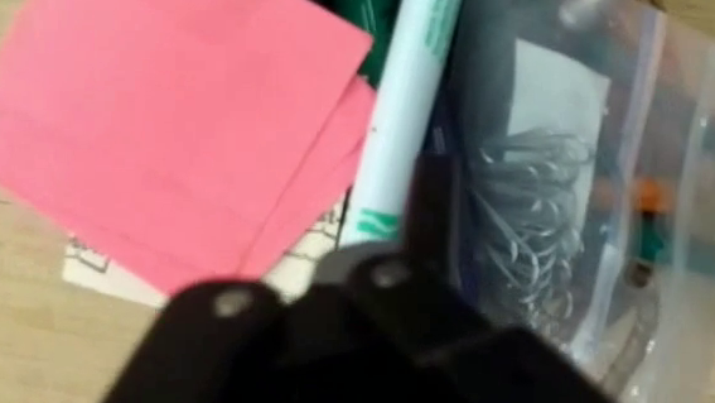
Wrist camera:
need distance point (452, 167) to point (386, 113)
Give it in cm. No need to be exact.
I get 7 cm.
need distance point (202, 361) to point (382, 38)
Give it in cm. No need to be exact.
I get 14 cm.
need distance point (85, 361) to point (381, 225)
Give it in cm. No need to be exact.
I get 28 cm.
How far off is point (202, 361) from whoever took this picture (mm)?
Its depth is about 105 mm.
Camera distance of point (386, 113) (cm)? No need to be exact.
Roughly 22 cm from the viewpoint.
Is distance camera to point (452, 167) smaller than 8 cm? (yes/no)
No
